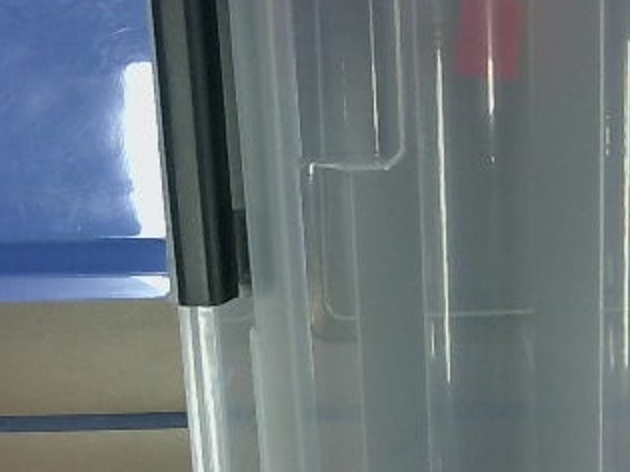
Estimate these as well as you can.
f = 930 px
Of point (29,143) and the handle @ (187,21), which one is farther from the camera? point (29,143)
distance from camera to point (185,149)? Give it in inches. 12 inches
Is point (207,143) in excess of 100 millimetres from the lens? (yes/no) yes
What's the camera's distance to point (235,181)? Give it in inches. 12 inches
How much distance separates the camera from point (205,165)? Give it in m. 0.30 metres
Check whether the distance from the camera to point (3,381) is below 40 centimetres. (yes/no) no
